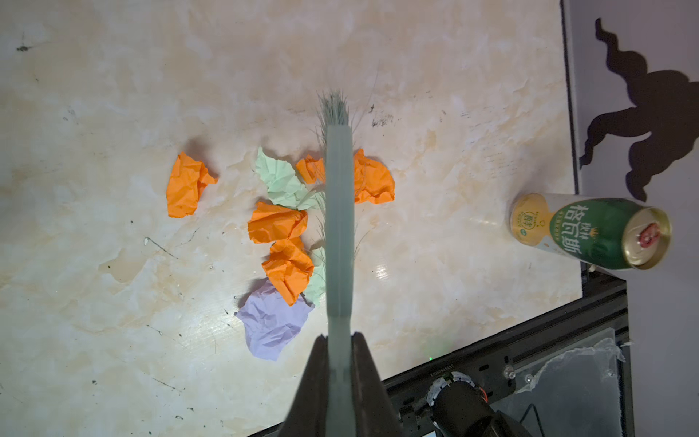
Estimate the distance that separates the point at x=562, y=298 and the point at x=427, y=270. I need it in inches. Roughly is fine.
roughly 9 inches
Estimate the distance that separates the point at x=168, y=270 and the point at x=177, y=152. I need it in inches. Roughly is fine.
roughly 4 inches
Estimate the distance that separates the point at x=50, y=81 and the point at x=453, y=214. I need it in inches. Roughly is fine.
roughly 17 inches
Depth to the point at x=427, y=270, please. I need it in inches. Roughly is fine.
Somewhere near 12 inches.
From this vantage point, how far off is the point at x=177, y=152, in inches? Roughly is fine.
9 inches.
